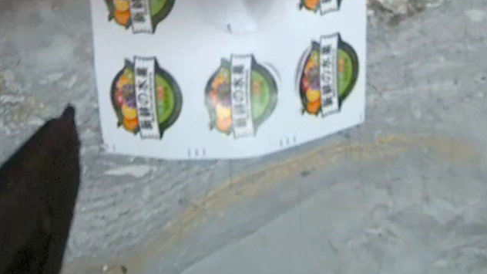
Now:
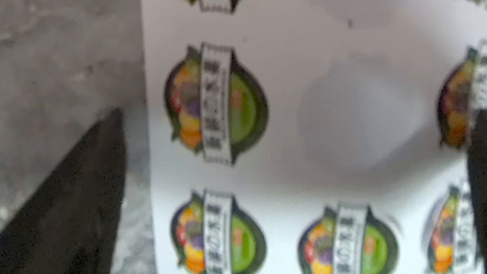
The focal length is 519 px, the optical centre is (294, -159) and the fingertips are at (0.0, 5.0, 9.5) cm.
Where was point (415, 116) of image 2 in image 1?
out of view
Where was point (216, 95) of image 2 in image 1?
out of view
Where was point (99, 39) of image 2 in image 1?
out of view
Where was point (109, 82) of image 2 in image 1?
out of view
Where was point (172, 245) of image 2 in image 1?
[113, 108]
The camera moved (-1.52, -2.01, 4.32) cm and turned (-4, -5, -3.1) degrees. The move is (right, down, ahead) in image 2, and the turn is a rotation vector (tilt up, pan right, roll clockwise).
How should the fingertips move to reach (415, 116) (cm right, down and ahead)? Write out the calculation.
In image 1: out of view, so can't triangulate
Depth ≈ 9.8 cm
Right of the camera ≈ 2.3 cm
Down from the camera ≈ 4.9 cm
Offset = (right, down, depth) − fingertips = (2.3, 4.9, 9.8) − (0.0, 5.0, 9.5) = (2.3, -0.1, 0.3) cm
Between the fingers? maybe
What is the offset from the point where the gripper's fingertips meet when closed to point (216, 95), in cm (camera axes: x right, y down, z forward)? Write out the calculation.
In image 1: out of view, so can't triangulate
Depth ≈ 9.4 cm
Right of the camera ≈ -1.4 cm
Down from the camera ≈ 4.3 cm
Offset = (right, down, depth) − fingertips = (-1.4, 4.3, 9.4) − (0.0, 5.0, 9.5) = (-1.4, -0.7, -0.1) cm
Between the fingers? yes
